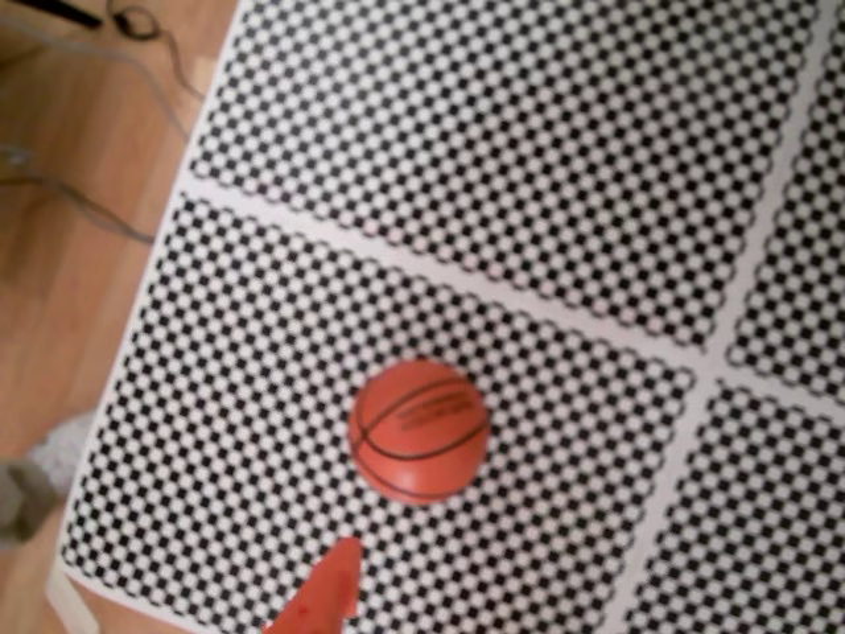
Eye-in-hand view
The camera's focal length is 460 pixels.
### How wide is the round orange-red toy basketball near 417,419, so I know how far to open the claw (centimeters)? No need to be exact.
Something like 5cm.

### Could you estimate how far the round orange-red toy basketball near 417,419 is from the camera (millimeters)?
The camera is 163mm from the round orange-red toy basketball near 417,419.

